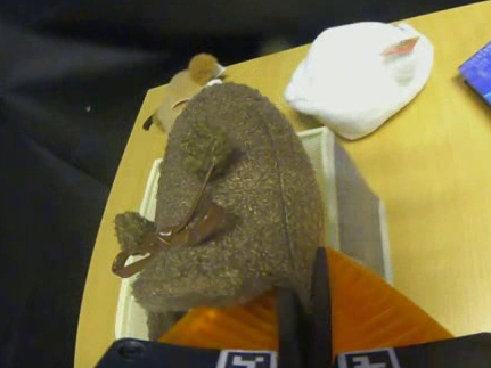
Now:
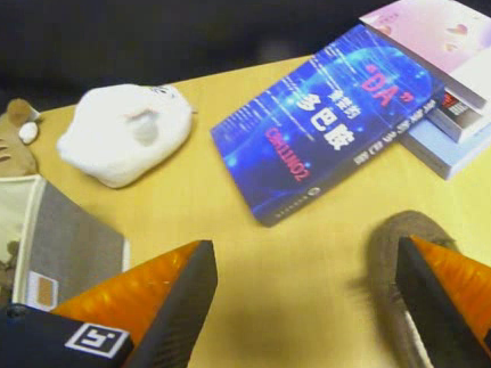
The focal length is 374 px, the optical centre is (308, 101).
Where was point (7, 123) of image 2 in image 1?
[187, 82]
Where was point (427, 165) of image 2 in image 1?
out of view
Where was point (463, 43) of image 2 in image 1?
out of view
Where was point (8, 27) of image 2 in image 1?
out of view
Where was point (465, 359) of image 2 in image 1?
on the gripper
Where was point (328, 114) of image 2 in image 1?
out of view
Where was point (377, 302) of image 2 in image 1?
out of view
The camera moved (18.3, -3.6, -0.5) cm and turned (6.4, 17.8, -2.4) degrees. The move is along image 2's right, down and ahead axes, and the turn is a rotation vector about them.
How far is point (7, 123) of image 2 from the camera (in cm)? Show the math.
In image 1: (187, 82)
Lens distortion: too large to triangulate
Depth by eye ≈ 55.4 cm
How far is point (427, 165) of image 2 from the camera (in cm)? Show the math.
In image 1: out of view, so can't triangulate
Depth by eye ≈ 44.6 cm
